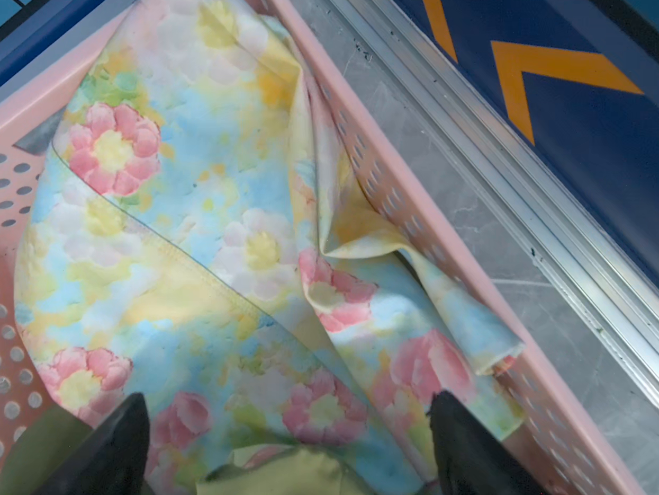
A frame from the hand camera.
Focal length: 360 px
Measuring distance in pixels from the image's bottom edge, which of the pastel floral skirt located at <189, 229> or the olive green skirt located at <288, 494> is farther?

The pastel floral skirt

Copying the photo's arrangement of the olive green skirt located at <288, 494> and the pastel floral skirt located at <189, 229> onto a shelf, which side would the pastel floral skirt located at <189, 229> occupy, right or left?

Left

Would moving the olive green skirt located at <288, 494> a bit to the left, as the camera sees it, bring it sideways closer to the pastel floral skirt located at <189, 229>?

Yes

